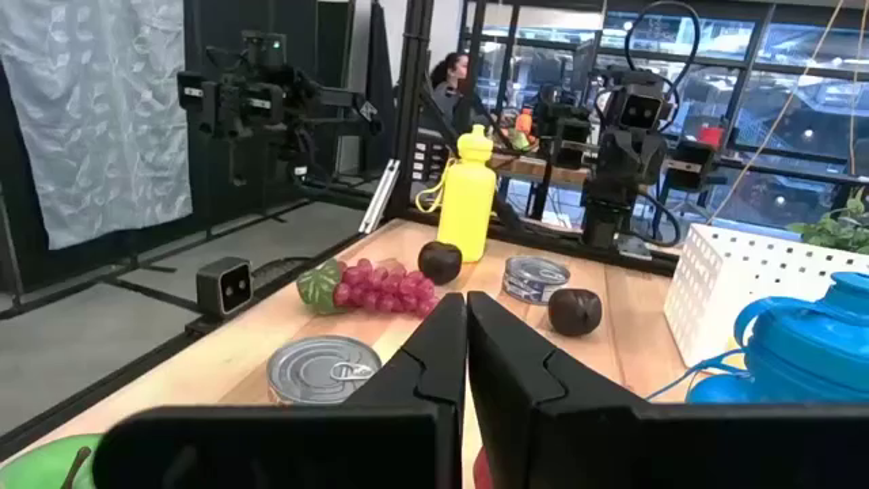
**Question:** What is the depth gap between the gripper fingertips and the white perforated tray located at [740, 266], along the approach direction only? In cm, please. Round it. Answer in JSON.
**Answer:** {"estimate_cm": 28}

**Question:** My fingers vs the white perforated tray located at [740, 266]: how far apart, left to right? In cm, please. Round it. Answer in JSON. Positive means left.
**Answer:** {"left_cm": -28}

